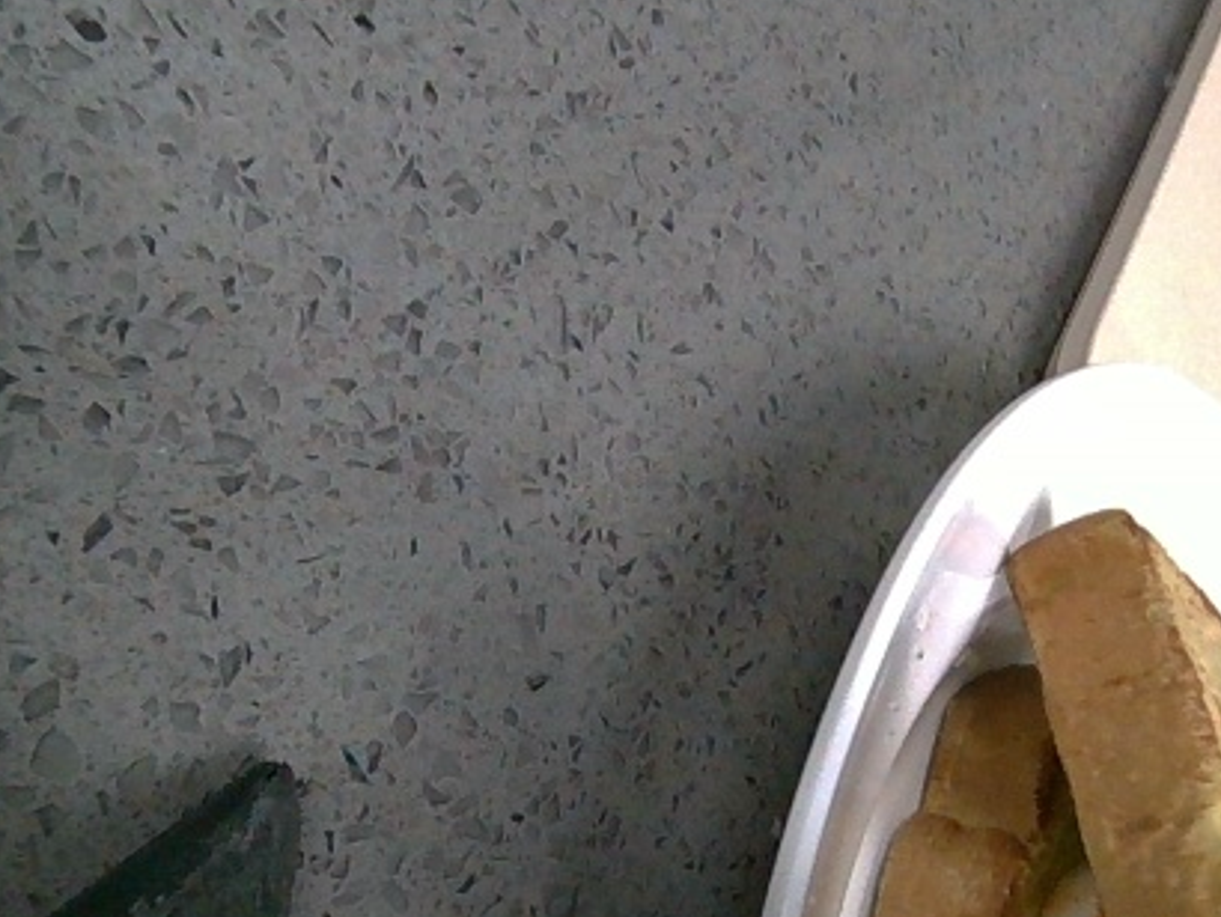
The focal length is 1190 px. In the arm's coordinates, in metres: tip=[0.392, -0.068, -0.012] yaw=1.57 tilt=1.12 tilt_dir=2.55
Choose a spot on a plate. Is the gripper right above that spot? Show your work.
Plate: at (1127, 433)
Spot straight below the gripper: (513, 841)
Error right in the image: about 0.075 m
Error up in the image: about 0.063 m
Image right, in the arm's axes = (cos(yaw), sin(yaw)) = (cos(1.57), sin(1.57)) = (0.001, 1.000)
Image up, in the arm's axes = (-sin(yaw), cos(yaw)) = (-1.000, 0.001)
Move = error right * image right + error up * image up = 0.075 * (0.001, 1.000) + 0.063 * (-1.000, 0.001) = (-0.063, 0.075) m
Goal = tip + move = (0.392, -0.068) + (-0.063, 0.075) = (0.329, 0.007) m
Distance to move = sqrt((-0.063)^2 + 0.075^2) = 0.098 m
Lined up (within 0.02 m)? 0.098 >= 0.02, so no
